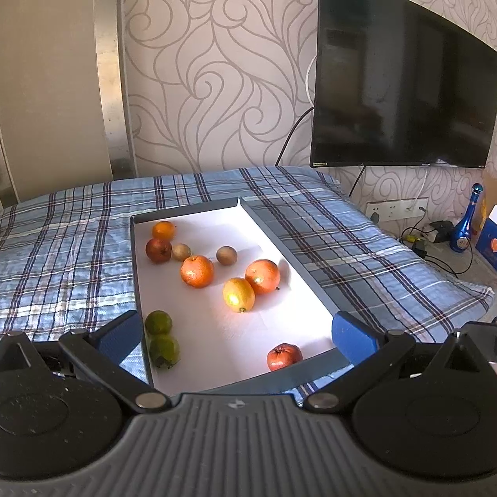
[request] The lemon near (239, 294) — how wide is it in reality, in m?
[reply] 0.034m
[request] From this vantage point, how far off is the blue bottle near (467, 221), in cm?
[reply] 96.5cm
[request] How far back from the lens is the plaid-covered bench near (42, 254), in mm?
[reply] 412mm
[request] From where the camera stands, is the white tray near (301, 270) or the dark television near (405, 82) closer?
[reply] the white tray
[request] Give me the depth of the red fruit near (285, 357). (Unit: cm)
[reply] 22.6cm
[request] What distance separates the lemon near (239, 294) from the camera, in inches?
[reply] 11.7in
